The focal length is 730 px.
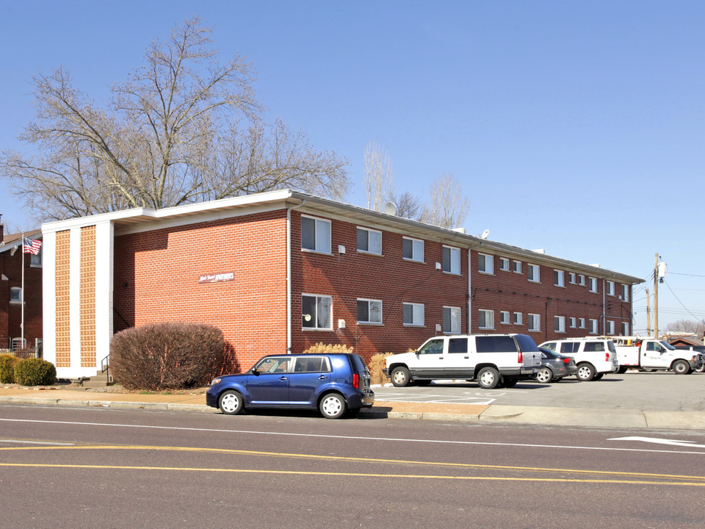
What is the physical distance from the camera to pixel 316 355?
16501 millimetres

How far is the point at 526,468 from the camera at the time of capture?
9.61m

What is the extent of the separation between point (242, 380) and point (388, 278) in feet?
41.8

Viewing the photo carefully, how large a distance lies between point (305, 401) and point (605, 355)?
16.8 metres

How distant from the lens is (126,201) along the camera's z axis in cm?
4391

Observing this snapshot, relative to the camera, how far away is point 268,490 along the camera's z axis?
311 inches

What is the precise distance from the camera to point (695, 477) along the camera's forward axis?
8966 millimetres

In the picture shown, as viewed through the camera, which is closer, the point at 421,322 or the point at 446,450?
the point at 446,450

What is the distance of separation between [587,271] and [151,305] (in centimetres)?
3164

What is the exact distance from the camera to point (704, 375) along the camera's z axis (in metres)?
34.8

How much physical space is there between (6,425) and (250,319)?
10889 millimetres

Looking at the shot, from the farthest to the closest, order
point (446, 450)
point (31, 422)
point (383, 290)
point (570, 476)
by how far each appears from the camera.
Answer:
point (383, 290) → point (31, 422) → point (446, 450) → point (570, 476)

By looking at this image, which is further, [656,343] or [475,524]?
[656,343]

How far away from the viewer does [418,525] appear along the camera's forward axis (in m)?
6.44

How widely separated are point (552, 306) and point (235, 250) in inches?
968

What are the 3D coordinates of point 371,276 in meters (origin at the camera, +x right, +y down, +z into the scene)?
(0.71, 0.46, 27.88)

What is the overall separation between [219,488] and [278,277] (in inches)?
636

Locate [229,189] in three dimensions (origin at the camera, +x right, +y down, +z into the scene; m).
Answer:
(-7.15, -4.37, 42.31)

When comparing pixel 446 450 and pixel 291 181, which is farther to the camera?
pixel 291 181

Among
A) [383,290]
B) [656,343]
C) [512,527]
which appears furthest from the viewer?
[656,343]

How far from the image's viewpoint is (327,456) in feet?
34.3

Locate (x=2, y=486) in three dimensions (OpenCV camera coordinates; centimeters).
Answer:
(-386, 245, 797)

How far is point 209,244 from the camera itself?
2587cm
